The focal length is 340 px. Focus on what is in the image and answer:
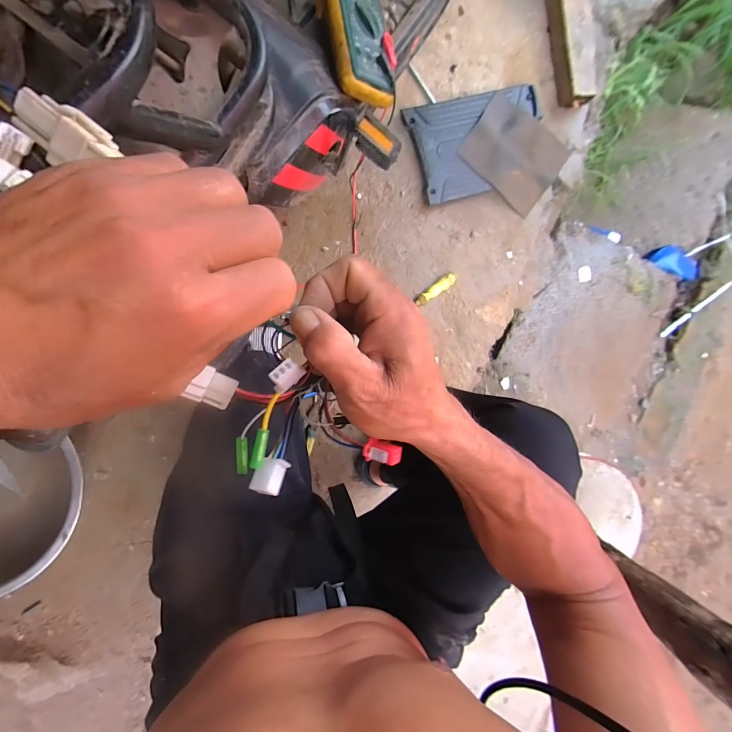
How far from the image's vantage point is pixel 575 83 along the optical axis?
0.844m

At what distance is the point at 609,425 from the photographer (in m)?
1.162

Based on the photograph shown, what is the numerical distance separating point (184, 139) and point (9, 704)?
108.3 cm

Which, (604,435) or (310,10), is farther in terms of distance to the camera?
(604,435)

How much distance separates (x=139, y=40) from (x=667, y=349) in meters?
1.626

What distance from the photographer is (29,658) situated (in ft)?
2.225

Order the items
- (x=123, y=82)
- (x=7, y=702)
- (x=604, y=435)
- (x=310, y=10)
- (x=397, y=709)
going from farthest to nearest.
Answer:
(x=604, y=435) → (x=7, y=702) → (x=310, y=10) → (x=397, y=709) → (x=123, y=82)

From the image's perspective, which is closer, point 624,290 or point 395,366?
point 395,366

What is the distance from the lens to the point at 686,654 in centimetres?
42.5

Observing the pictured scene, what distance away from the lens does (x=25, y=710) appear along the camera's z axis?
0.669m

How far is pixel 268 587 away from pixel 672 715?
1.144 ft

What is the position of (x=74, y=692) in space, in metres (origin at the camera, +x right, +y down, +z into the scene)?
(-0.617, 0.691, 0.713)

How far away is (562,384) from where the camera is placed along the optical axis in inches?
44.28

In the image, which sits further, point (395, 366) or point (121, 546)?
point (121, 546)

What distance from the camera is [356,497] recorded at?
0.810 metres

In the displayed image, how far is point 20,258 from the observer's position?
99 mm

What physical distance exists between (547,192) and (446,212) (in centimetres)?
28.3

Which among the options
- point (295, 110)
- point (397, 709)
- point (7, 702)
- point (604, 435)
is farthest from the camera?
point (604, 435)

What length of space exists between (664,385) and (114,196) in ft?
5.322

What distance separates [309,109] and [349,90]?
0.076m

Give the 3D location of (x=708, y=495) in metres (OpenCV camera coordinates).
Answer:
(1.264, 0.476, 1.241)

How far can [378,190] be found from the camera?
2.565 ft

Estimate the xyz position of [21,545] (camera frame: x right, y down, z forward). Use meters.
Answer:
(-0.688, 0.359, 0.671)
